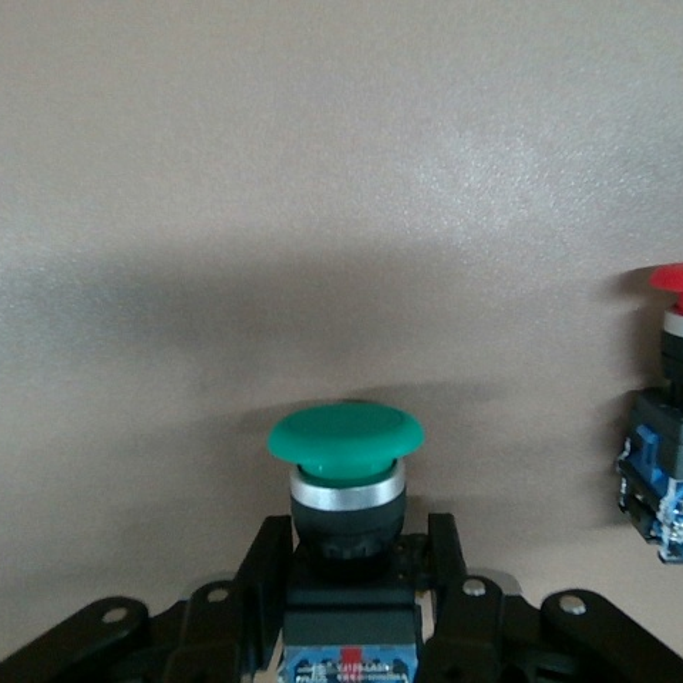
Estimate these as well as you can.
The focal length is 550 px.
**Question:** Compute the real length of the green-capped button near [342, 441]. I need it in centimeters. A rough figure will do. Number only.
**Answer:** 4

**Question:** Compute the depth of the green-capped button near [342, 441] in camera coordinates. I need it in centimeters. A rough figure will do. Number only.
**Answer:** 13

